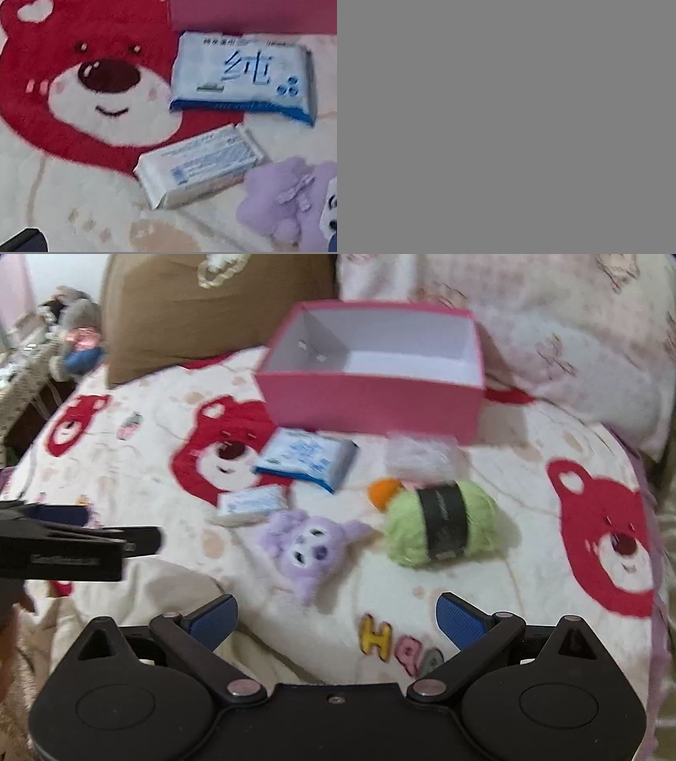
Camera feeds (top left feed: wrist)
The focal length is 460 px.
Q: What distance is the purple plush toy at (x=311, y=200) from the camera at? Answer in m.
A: About 0.297 m.
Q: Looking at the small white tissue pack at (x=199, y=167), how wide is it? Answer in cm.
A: About 4.5 cm.
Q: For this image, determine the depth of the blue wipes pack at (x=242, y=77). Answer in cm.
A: About 37.6 cm.
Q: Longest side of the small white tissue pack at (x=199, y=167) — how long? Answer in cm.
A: About 9.5 cm.
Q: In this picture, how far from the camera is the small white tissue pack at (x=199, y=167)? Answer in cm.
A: About 33.2 cm.
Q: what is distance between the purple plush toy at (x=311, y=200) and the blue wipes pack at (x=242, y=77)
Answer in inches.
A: About 4.9 in.
